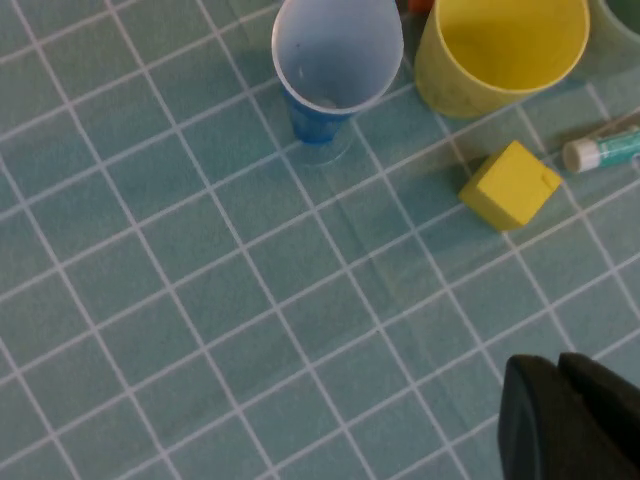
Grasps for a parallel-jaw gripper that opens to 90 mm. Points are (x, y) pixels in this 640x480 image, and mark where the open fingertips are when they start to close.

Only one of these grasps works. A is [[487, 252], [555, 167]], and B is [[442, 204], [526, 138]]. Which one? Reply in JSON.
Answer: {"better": "A", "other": "blocked"}

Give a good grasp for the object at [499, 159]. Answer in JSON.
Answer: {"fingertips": [[446, 204], [556, 198]]}

